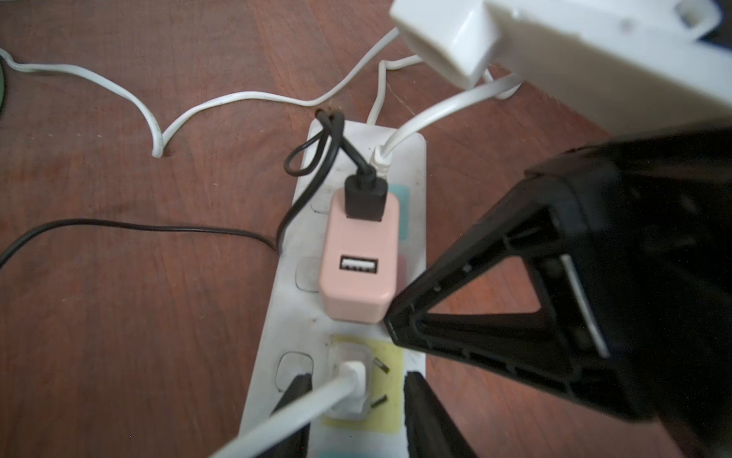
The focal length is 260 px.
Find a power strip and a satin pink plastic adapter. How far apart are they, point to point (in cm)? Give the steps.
Power strip: at (301, 333), depth ≈ 14.3 cm
Satin pink plastic adapter: at (362, 244), depth ≈ 10.9 cm
Difference across the image ≈ 5.9 cm
Depth difference = 14.3 - 10.9 = 3.4 cm
Total distance = √(difference across the image² + depth difference²) = √(5.9² + 3.4²) = 6.8 cm
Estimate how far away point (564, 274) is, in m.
0.068
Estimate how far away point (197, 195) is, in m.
0.169
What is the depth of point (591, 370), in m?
0.071
